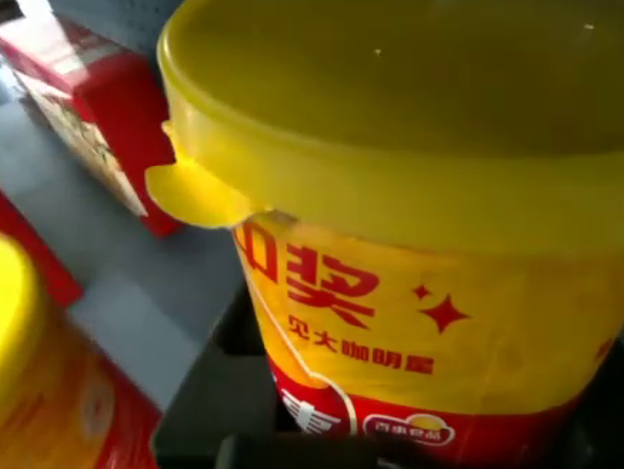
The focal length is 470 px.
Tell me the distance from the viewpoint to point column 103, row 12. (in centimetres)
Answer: Roughly 54.0 centimetres.
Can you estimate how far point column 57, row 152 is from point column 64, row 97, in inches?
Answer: Roughly 9.6 inches.
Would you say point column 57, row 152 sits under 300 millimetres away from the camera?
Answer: No.
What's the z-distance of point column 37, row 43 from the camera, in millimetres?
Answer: Roughly 424 millimetres.
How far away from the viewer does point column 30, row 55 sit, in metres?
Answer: Roughly 0.403 metres.
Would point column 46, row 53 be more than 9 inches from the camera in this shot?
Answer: Yes.
